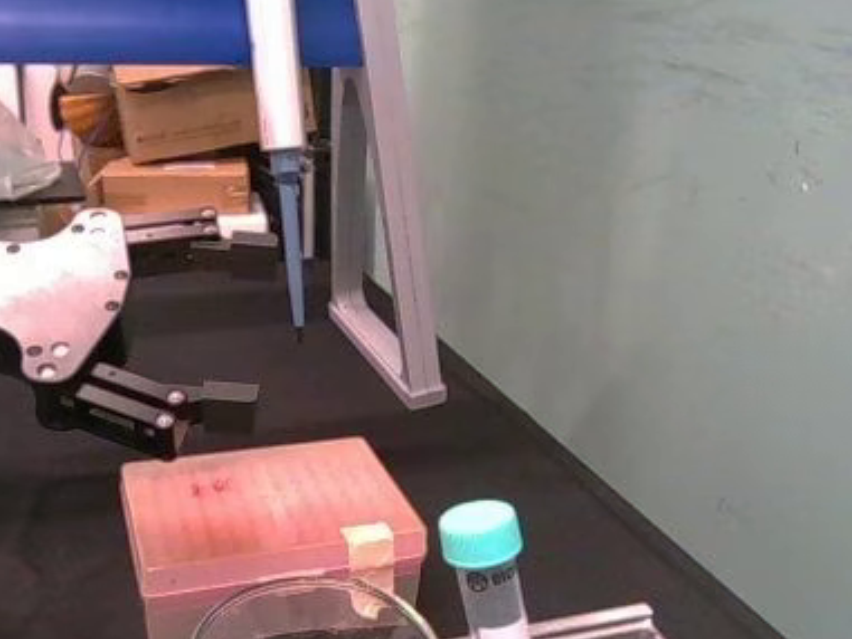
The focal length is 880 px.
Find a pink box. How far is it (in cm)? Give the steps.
Location: (222, 521)
Edge pixels: (137, 571), (419, 520)
Apparent span = √((419 - 137)² + (571 - 520)²) = 287 px
Real span ≈ 11.6 cm
Distance from the camera = focal length × real span / apparent span = 880 × 11.6 / 287 = 35.6 cm
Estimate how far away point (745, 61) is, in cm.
80.3
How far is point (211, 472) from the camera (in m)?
0.389
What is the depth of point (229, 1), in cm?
47.3
